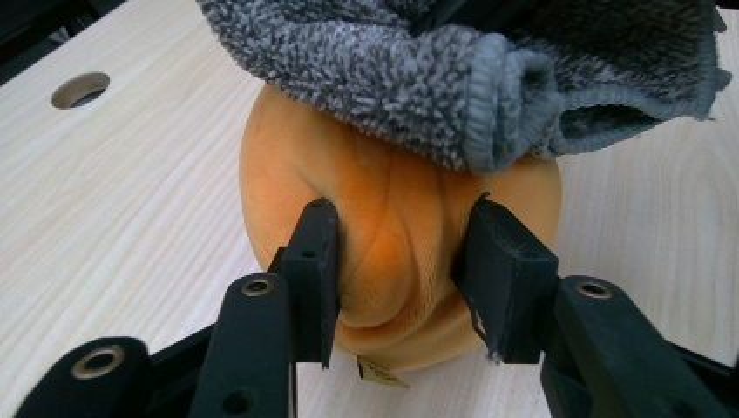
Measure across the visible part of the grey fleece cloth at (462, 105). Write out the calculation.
Real span ≈ 2.9 cm
Endpoints: (462, 26), (462, 168)
Span in pixels = 168 − 26 = 142 px
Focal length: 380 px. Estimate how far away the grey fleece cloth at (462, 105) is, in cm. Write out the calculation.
Depth = focal length × real span / span in pixels = 380 × 2.9 / 142 = 7.8 cm
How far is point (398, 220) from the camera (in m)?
0.091
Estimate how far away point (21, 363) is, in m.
0.190
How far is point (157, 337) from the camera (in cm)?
19.1
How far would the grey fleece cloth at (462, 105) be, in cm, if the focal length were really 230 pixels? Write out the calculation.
Depth = focal length × real span / span in pixels = 230 × 2.9 / 142 = 4.7 cm
